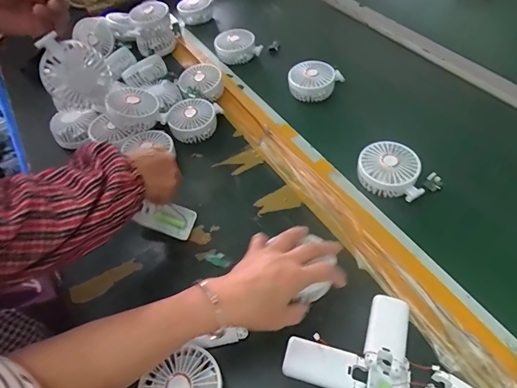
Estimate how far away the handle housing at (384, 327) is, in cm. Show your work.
Endpoints: (386, 295), (376, 353)
Real span ~ 6.9 cm
Span in the image = sqrt((386 - 376)**2 + (353 - 295)**2) = 59 px
Focal length ~ 360 px
Distance = focal length * real span / span in the image = 360 * 6.9 / 59 = 42.1 cm
